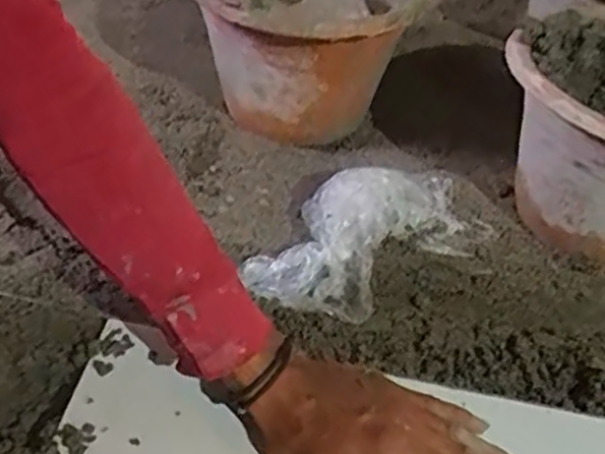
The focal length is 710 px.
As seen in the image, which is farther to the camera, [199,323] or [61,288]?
[61,288]

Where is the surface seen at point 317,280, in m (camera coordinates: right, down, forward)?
(0.013, 0.045, 0.607)

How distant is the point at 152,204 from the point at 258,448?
18.0 cm

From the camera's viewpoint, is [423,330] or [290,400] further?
[423,330]

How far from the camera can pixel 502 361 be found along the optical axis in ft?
1.841

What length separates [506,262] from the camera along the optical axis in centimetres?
64.3

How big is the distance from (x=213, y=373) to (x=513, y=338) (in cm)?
26.4

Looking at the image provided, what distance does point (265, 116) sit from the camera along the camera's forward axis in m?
0.734

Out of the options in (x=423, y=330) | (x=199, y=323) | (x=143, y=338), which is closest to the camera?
(x=199, y=323)

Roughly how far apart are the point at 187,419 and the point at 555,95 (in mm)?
369

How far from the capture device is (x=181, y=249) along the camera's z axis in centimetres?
42.9

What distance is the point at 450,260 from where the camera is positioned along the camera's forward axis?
63.4 cm

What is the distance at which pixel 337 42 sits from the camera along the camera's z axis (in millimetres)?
612

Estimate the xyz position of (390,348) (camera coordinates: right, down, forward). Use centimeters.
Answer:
(7.0, 9.6, 56.6)

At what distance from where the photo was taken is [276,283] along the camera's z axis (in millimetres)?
596

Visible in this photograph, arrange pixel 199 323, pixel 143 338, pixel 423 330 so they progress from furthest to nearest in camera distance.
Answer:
pixel 423 330 > pixel 143 338 > pixel 199 323

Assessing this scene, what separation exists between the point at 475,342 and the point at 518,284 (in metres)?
0.086

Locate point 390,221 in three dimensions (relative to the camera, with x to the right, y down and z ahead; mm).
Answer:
(81, -5, 653)

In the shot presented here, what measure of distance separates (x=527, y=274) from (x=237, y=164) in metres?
0.293

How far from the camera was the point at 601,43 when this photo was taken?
65.3cm

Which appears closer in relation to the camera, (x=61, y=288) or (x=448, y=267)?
(x=61, y=288)

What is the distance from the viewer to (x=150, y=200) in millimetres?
424

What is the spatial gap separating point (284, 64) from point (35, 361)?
33.0cm
